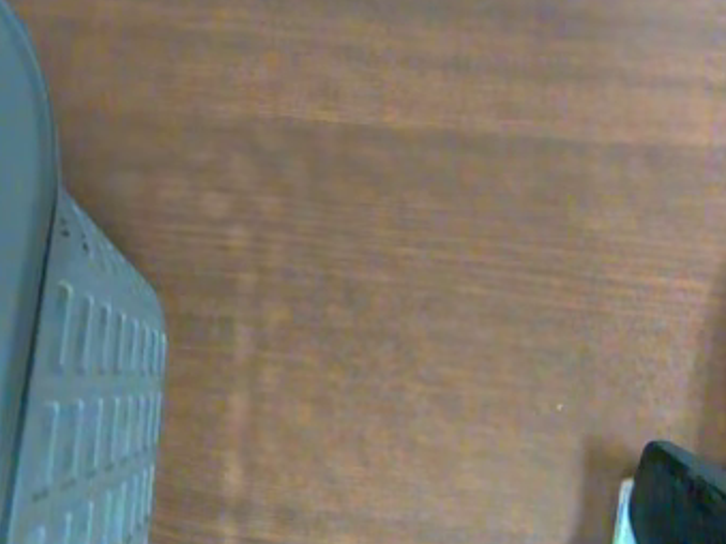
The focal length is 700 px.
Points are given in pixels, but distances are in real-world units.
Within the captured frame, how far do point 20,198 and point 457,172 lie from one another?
1.071 ft

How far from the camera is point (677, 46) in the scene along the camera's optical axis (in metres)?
0.452

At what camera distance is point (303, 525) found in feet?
1.324

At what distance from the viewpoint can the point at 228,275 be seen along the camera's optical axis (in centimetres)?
42.9

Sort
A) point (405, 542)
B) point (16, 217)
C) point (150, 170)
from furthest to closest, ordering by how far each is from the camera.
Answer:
point (150, 170) → point (405, 542) → point (16, 217)

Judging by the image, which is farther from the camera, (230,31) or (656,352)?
(230,31)

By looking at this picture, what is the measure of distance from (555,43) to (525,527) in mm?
295

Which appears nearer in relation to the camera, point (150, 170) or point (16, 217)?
point (16, 217)

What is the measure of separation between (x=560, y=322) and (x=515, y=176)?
0.092 m

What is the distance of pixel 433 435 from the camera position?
0.412 meters

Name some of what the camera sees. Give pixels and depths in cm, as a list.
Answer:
- grey basket (18, 174): 14.6 cm

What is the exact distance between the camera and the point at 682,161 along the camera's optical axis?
440mm

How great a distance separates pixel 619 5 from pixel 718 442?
0.273m

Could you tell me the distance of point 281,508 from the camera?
405mm

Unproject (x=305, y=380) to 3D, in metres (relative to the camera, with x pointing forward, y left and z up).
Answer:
(0.418, 0.036, -0.064)

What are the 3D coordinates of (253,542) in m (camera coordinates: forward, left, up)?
(0.402, 0.064, -0.155)

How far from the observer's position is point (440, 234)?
0.433 meters

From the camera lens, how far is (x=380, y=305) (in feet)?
1.397
